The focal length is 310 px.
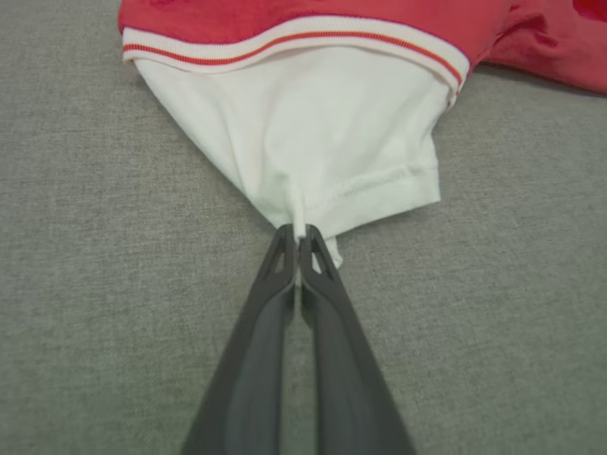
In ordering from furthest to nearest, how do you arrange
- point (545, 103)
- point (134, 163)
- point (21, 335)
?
point (545, 103)
point (134, 163)
point (21, 335)

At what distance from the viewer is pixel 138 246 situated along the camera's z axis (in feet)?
0.345

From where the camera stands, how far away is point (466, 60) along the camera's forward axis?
13.4 centimetres

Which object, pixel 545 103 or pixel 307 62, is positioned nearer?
pixel 307 62

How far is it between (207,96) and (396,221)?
0.095 meters

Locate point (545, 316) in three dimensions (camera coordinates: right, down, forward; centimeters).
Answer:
(9.5, 3.5, 12.4)

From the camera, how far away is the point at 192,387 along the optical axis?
3.65 inches

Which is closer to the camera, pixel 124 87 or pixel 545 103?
pixel 124 87

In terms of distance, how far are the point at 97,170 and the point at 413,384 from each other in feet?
0.458

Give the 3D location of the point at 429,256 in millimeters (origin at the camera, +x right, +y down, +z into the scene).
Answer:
(50, 11, 125)

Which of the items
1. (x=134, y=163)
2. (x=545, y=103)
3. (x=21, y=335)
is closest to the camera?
(x=21, y=335)

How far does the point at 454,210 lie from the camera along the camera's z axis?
13.5 cm

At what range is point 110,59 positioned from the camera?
0.472ft

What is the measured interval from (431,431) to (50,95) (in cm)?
20.1

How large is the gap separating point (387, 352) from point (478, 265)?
5.4cm

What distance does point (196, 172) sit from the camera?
0.399 feet

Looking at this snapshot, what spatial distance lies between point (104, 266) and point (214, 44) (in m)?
0.109

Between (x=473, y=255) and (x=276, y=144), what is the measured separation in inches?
3.60

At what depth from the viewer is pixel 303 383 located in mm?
100

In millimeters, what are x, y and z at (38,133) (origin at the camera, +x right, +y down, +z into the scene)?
(-110, -39, 118)

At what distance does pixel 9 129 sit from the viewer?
116 mm

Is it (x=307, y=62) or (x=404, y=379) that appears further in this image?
(x=307, y=62)

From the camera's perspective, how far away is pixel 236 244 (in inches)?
4.42
